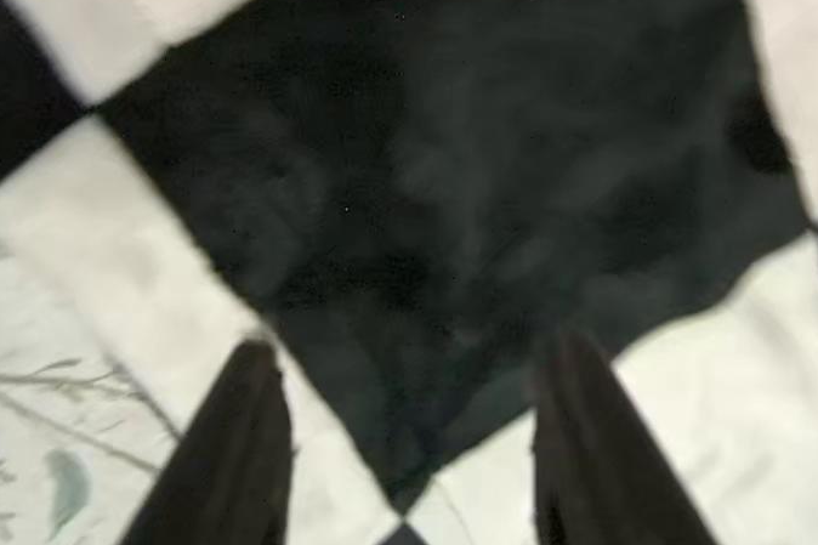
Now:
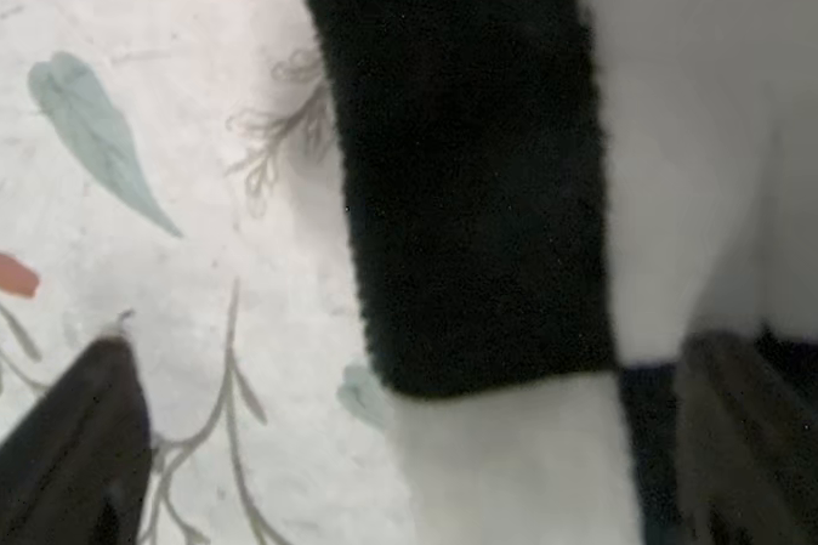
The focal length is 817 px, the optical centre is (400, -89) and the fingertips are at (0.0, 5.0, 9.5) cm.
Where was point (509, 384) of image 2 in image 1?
[34, 152]
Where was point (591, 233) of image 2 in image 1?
[29, 45]
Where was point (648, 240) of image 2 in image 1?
[65, 30]
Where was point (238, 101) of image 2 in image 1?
out of view
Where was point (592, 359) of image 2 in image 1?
[75, 112]
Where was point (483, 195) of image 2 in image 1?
out of view
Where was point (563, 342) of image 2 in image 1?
[52, 112]
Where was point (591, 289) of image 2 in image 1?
[49, 75]
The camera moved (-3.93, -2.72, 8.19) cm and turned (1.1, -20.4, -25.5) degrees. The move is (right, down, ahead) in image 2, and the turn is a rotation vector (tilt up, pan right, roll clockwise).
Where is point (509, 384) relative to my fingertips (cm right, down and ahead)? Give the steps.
In image 1: (34, 152)
Lens distortion: small
Without the rotation = (34, 152) rotated by (-1.1, 20.4, 25.5) degrees = (275, 40)
Parallax in y = 40 − 384 = -344 px
Pixels from centre = 40 − (-89) = 129 px
Depth = (focal length × move down − pixels from centre × move ahead) ÷ parallax = (817 × (-2.72) − 129 × 8.19) ÷ (-344) = (-2222.24 − 1056.51) ÷ (-344) = -3278.75 ÷ (-344) = 9.5 cm
Right of the camera ≈ 1.3 cm
Down from the camera ≈ 5.2 cm
Offset = (right, down, depth) − fingertips = (1.3, 5.2, 9.5) − (0.0, 5.0, 9.5) = (1.3, 0.2, 0.0) cm
If I closed now, would that point be between the fingertips? yes
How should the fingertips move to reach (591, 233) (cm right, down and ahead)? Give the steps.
In image 1: (29, 45)
Lens distortion: small
Without the rotation = (29, 45) rotated by (-1.1, 20.4, 25.5) degrees = (312, -49)
Parallax in y = -49 − 233 = -282 px
Pixels from centre = -49 − (-89) = 40 px
Depth = (focal length × move down − pixels from centre × move ahead) ÷ parallax = (817 × (-2.72) − 40 × 8.19) ÷ (-282) = (-2222.24 − 327.6) ÷ (-282) = -2549.84 ÷ (-282) = 9.0 cm
Right of the camera ≈ 2.1 cm
Down from the camera ≈ 3.3 cm
Offset = (right, down, depth) − fingertips = (2.1, 3.3, 9.0) − (0.0, 5.0, 9.5) = (2.1, -1.7, -0.5) cm
If I closed now, would that point be between the fingertips? maybe
